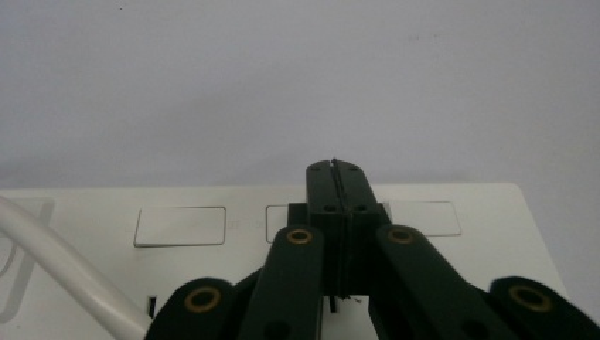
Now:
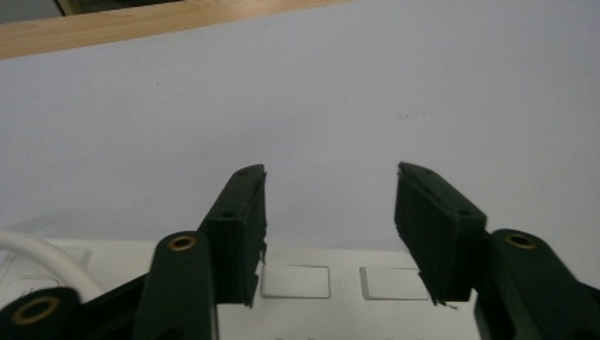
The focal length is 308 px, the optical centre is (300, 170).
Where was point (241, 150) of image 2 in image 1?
[229, 83]
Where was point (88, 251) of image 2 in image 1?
[49, 202]
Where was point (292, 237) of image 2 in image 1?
[297, 177]
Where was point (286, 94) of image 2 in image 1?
[277, 17]
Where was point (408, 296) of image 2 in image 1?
[439, 233]
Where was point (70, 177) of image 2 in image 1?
[23, 122]
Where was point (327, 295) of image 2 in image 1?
moved
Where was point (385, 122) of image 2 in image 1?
[393, 46]
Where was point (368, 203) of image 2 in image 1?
[381, 136]
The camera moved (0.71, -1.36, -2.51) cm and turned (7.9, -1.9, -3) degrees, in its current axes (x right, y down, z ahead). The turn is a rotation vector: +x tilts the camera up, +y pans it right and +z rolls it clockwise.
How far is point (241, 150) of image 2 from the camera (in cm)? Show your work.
In image 1: (229, 83)
Lens distortion: small
Without the rotation = (229, 83) rotated by (-7.9, 1.9, 3) degrees = (245, 125)
Disparity in y = 125 - 150 = -25 px
Pixels from centre = 125 - 170 = -45 px
Depth = (focal length * move down - pixels from centre * move ahead) / disparity = (308 * (-1.36) - (-45) * (-2.51)) / (-25) = (-418.88 - 112.95) / (-25) = -531.83 / (-25) = 21.3 cm
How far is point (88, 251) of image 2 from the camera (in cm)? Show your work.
In image 1: (49, 202)
Lens distortion: small
Without the rotation = (49, 202) rotated by (-7.9, 1.9, 3) degrees = (58, 231)
Disparity in x = 58 - 88 = -30 px
Pixels from centre = 58 - 300 = -242 px
Depth = (focal length * move right - pixels from centre * move ahead) / disparity = (308 * 0.71 - (-242) * (-2.51)) / (-30) = (218.68 - 607.42) / (-30) = -388.74 / (-30) = 13.0 cm
